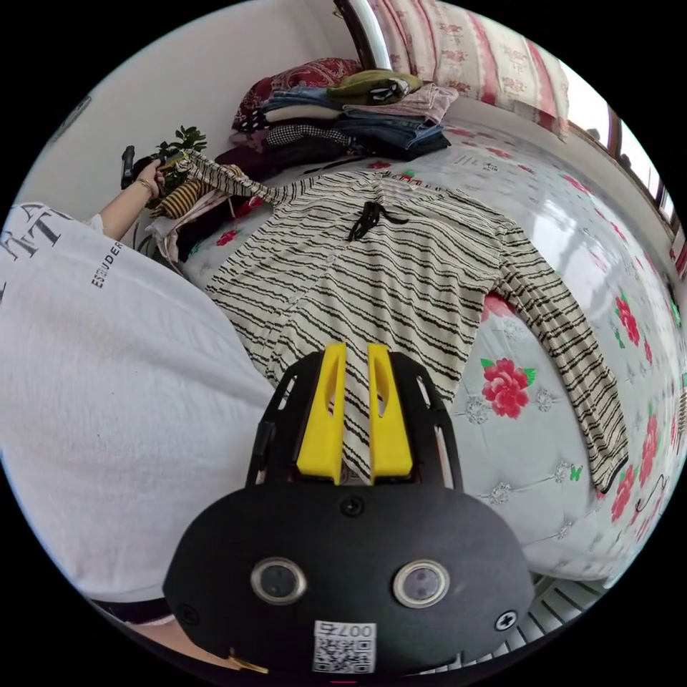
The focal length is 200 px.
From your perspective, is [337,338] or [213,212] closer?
[337,338]

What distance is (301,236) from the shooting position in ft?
1.621

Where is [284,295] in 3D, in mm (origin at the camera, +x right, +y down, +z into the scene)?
(-134, -119, 420)

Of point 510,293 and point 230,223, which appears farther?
point 230,223

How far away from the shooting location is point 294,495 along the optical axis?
1.82 inches

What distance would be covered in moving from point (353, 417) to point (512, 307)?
14.81 inches

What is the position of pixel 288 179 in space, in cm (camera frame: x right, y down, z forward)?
(-27.3, -81.6, 73.7)

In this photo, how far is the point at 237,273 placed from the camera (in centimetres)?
49.7

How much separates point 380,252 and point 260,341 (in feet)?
1.030

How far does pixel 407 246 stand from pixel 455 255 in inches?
4.28

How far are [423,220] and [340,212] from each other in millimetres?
232

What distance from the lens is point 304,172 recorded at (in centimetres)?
72.7

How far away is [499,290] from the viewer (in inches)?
12.74

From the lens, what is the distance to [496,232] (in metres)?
0.386

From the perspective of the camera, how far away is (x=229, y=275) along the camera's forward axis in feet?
1.637

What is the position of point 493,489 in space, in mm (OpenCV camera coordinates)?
(232, 219, 219)

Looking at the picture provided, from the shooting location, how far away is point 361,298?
1.256ft

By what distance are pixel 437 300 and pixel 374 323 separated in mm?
127

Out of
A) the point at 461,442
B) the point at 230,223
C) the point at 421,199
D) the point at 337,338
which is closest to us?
the point at 461,442

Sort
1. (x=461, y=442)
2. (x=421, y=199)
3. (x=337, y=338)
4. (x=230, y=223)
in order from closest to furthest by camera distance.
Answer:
(x=461, y=442) → (x=337, y=338) → (x=421, y=199) → (x=230, y=223)

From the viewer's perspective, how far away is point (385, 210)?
46.6 centimetres

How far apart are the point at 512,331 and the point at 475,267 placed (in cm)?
15.9

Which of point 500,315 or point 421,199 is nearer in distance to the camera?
point 500,315
